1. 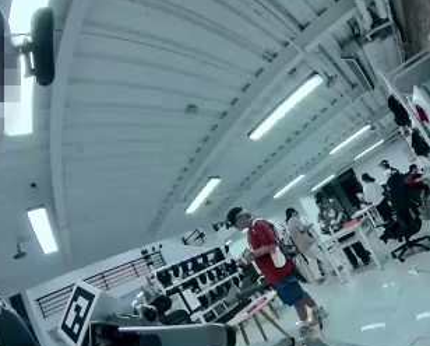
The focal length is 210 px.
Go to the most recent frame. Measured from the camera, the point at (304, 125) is 4.02 m away.
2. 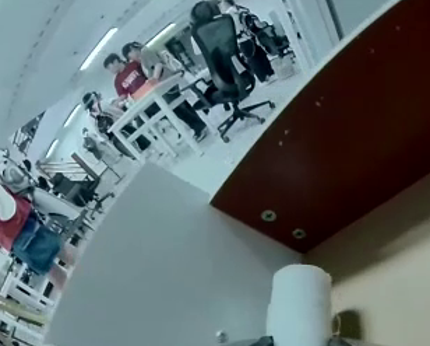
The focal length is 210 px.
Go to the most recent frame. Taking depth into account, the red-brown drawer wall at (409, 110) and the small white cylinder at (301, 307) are 0.13 m apart.
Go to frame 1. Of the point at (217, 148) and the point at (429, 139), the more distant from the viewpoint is the point at (217, 148).
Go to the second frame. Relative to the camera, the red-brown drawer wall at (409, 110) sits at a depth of 0.09 m.
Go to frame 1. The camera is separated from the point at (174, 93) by 2.49 m.
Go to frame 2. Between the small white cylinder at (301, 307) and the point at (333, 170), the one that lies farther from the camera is the point at (333, 170).
